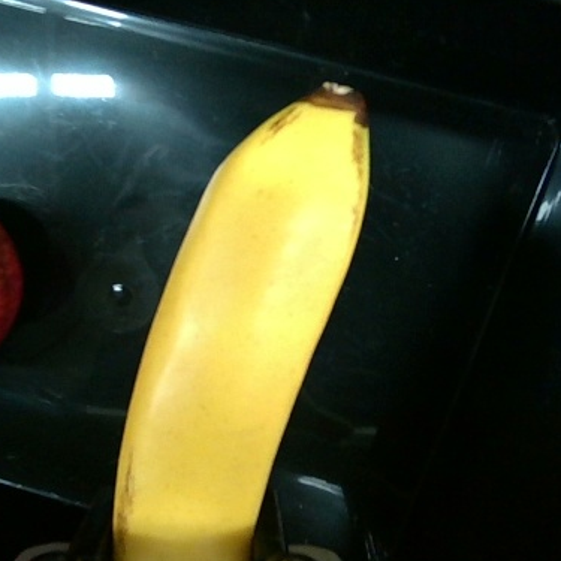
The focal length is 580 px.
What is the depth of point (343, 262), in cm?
12.2
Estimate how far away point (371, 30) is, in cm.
17.6
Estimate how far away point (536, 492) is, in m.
0.188
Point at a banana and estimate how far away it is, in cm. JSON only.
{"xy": [264, 259], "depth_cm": 11.7}
